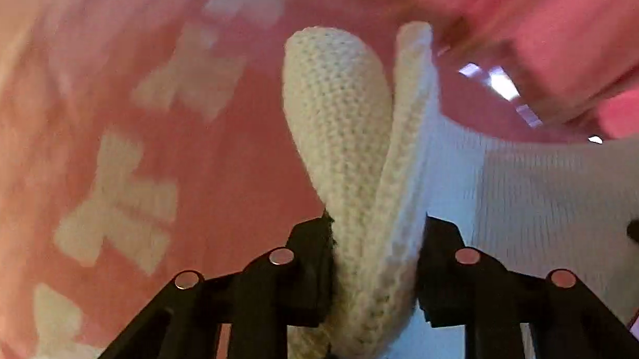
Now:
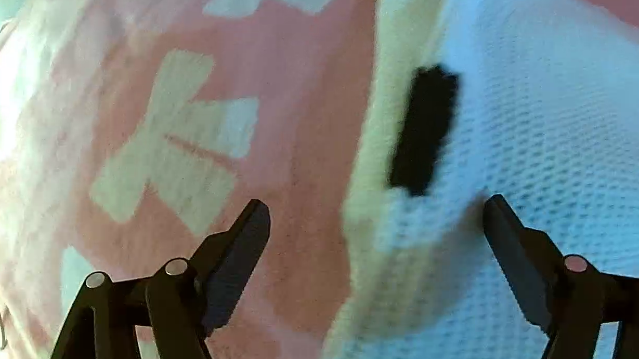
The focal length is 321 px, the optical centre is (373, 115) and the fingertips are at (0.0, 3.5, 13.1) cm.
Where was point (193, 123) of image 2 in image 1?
[134, 196]
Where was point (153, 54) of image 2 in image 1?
[93, 128]
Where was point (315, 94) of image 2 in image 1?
[213, 183]
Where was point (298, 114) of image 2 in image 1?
[204, 196]
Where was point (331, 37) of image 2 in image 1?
[222, 139]
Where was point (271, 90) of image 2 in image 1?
[186, 178]
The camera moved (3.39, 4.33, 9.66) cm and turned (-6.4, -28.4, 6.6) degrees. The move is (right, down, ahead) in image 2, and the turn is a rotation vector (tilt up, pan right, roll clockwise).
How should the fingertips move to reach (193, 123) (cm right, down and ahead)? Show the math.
Same point in image 1: (134, 196)
Lens distortion: too large to triangulate
Estimated depth ≈ 14.6 cm
Right of the camera ≈ -9.3 cm
Down from the camera ≈ 0.4 cm
Offset = (right, down, depth) - fingertips = (-9.3, 0.4, 14.6) - (0.0, 3.5, 13.1) = (-9.3, -3.1, 1.5) cm
Between the fingers? no
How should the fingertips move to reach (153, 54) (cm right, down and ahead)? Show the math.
Same point in image 1: (93, 128)
Lens distortion: too large to triangulate
Estimated depth ≈ 16.8 cm
Right of the camera ≈ -14.1 cm
Down from the camera ≈ -3.9 cm
Offset = (right, down, depth) - fingertips = (-14.1, -3.9, 16.8) - (0.0, 3.5, 13.1) = (-14.1, -7.4, 3.7) cm
Between the fingers? no
